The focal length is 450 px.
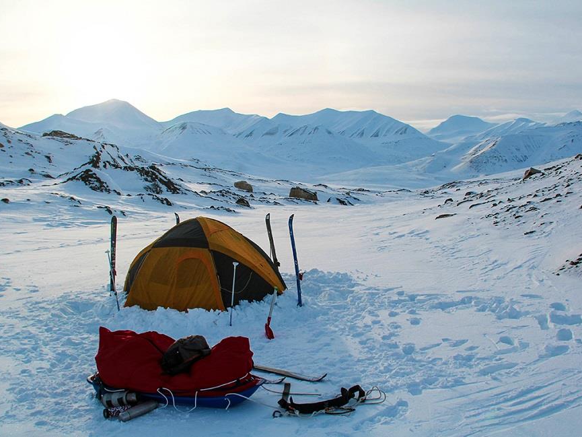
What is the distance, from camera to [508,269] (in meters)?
10.0

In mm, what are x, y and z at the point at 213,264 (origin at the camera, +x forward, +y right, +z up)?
(8104, -1389, -835)

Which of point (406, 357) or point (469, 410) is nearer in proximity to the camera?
point (469, 410)

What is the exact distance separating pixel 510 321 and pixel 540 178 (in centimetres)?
2143

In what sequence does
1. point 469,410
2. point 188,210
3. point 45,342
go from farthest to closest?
point 188,210
point 45,342
point 469,410

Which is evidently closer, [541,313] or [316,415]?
[316,415]

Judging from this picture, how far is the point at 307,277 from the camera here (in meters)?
10.5

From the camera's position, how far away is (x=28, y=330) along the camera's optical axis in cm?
758

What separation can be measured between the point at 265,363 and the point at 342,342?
129 centimetres

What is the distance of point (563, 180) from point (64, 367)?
21123mm

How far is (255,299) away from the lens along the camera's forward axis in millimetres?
8556

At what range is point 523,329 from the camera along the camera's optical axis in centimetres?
678

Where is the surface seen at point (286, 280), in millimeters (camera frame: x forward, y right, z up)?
(10322, -107, -1420)

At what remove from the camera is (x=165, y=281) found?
8.20 meters

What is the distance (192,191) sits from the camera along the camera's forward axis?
45694mm

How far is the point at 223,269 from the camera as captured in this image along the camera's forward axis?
8.24 metres

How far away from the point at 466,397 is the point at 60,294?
8.13m

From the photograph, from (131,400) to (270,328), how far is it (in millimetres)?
2983

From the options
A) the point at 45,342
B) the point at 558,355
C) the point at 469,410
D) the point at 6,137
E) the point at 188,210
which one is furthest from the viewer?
the point at 6,137

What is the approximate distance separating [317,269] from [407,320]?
11.9 ft

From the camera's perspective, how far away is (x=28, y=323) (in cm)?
789

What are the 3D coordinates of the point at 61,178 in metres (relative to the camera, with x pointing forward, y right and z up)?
(41.18, -20.84, 3.66)

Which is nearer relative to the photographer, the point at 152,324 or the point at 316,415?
the point at 316,415
